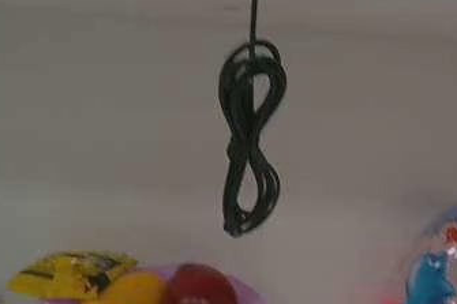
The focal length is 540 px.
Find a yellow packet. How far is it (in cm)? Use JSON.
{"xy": [62, 276], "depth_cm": 52.6}
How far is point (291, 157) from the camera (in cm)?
59.7
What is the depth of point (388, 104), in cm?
58.3
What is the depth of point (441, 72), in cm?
57.6
